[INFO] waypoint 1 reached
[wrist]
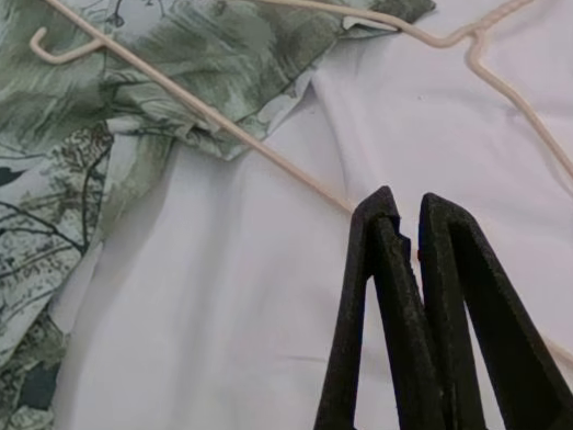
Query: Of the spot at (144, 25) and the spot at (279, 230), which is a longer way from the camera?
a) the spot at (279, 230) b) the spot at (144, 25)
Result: b) the spot at (144, 25)
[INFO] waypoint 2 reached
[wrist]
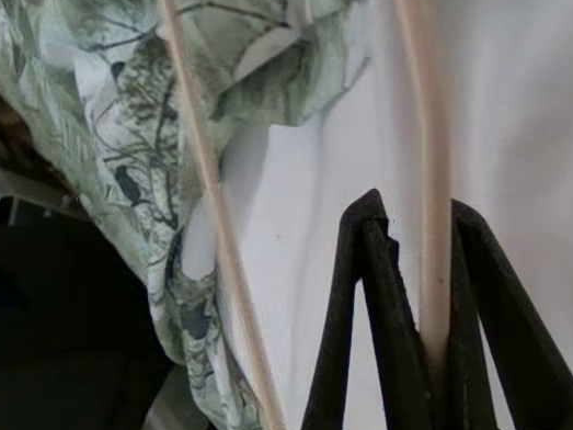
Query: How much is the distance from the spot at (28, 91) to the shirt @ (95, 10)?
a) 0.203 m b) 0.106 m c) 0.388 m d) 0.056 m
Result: a) 0.203 m
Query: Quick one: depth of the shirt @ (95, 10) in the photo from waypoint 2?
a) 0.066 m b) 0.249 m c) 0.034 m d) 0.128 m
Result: b) 0.249 m
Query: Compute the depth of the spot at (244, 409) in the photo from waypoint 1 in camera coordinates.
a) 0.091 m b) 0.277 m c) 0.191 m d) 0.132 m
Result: b) 0.277 m
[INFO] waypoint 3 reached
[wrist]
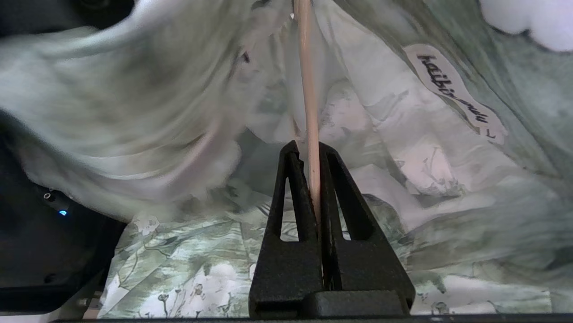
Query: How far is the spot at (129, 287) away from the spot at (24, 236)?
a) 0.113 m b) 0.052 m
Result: a) 0.113 m
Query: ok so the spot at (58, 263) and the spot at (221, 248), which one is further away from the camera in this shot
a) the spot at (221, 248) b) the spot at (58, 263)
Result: b) the spot at (58, 263)
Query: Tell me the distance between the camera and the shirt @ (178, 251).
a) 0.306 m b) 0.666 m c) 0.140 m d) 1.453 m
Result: a) 0.306 m
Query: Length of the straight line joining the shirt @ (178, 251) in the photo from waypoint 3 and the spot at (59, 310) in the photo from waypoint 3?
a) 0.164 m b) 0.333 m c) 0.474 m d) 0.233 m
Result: a) 0.164 m
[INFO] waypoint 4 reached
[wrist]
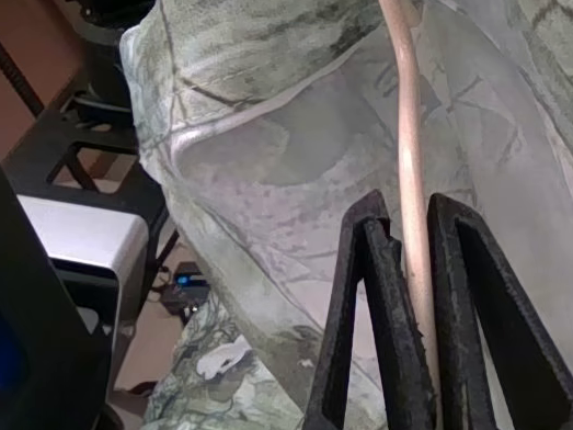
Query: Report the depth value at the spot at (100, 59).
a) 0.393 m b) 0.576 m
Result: b) 0.576 m
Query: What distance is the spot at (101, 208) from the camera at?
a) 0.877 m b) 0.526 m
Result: b) 0.526 m
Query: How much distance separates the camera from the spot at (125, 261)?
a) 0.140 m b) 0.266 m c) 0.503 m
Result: c) 0.503 m
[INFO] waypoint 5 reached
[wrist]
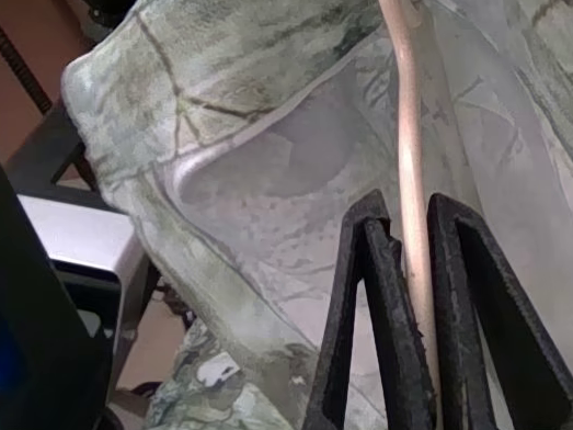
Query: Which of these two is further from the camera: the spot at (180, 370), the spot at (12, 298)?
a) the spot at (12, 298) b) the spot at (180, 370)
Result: b) the spot at (180, 370)
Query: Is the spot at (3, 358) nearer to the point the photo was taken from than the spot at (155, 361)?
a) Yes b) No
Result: a) Yes
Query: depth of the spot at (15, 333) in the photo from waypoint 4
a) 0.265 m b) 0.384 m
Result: b) 0.384 m
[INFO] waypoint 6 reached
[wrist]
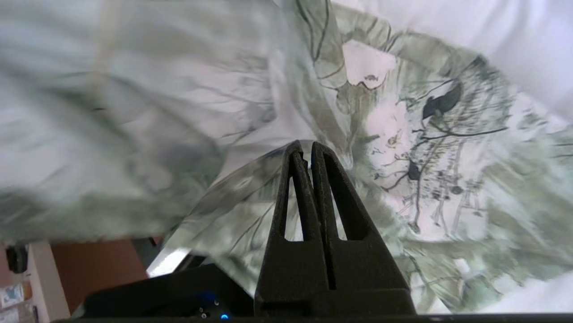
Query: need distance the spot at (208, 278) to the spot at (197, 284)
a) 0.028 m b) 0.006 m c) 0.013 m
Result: a) 0.028 m
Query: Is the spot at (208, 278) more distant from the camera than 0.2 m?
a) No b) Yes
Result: b) Yes
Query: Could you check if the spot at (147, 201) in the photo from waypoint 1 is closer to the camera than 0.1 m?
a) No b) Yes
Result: a) No
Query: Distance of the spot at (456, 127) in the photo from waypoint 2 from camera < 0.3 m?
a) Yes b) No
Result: a) Yes
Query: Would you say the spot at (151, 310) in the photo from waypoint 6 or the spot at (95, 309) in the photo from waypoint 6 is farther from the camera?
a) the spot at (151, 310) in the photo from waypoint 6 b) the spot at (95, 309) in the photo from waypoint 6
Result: a) the spot at (151, 310) in the photo from waypoint 6
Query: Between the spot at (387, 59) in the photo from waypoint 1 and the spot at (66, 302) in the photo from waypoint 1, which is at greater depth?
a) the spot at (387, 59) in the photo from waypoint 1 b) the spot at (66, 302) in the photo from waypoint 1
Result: a) the spot at (387, 59) in the photo from waypoint 1
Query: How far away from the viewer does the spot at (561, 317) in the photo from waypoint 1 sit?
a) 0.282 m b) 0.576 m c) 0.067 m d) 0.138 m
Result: a) 0.282 m
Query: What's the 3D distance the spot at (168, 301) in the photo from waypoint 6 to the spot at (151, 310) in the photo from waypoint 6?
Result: 0.027 m
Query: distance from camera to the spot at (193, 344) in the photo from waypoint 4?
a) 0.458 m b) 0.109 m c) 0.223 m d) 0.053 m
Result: a) 0.458 m
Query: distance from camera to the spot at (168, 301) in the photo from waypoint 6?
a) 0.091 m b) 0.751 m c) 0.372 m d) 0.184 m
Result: c) 0.372 m
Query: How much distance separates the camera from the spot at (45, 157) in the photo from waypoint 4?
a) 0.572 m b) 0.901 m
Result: a) 0.572 m
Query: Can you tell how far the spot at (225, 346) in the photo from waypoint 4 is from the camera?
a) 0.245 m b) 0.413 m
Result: b) 0.413 m
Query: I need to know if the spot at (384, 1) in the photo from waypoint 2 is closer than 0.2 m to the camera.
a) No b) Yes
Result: b) Yes
